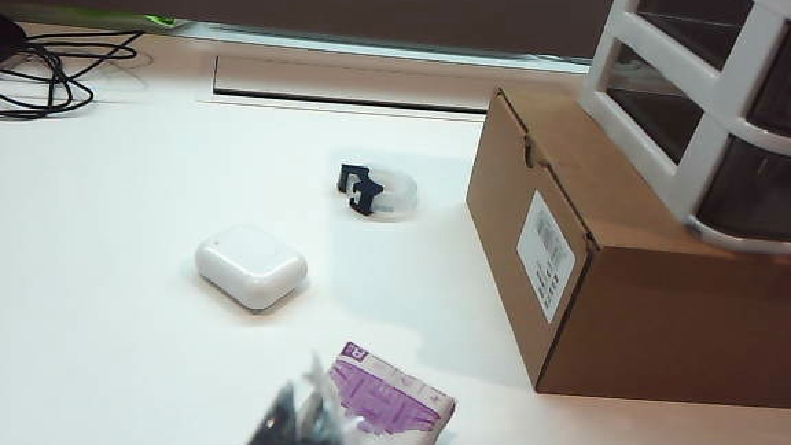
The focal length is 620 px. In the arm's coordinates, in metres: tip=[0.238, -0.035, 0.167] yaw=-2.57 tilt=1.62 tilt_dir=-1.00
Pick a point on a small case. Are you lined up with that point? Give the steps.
Small case: pixel (251, 267)
Where the gripper would land if lowered vertically: below the picture
Gap right in the picture ~ -0.034 m
Gap up in the picture ~ 0.198 m
Picture right, in the arm's axes = (cos(yaw), sin(yaw)) = (cos(-2.57), sin(-2.57)) = (-0.841, -0.541)
Picture up, in the arm's axes = (-sin(yaw), cos(yaw)) = (0.541, -0.841)
Move = gap right * picture right + gap up * picture up = -0.034 * (-0.841, -0.541) + 0.198 * (0.541, -0.841) = (0.136, -0.148) m
Goal = tip + move = (0.238, -0.035) + (0.136, -0.148) = (0.374, -0.183) m
Length of the move = sqrt(0.136**2 + (-0.148)**2) = 0.201 m
Lined up (within 0.02 m)? 0.201 >= 0.02, so no
